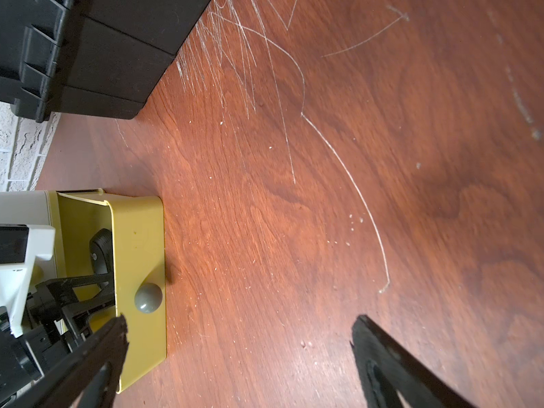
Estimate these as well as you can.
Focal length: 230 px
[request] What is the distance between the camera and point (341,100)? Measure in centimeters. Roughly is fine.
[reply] Around 14 centimeters.
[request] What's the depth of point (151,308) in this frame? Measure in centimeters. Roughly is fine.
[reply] Around 23 centimeters.
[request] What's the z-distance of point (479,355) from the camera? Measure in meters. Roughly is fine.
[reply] Around 0.12 meters.
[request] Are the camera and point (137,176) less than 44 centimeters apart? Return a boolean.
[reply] True
